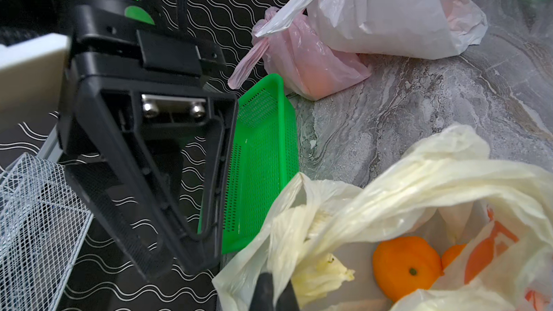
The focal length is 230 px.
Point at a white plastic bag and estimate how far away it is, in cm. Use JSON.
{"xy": [405, 10], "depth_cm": 31.1}
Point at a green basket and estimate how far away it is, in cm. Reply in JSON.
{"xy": [263, 168], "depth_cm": 59.6}
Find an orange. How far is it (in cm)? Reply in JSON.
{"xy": [407, 268], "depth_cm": 23.5}
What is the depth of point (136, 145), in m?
0.09
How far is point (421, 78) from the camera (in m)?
0.39
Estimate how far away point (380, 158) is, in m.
0.39
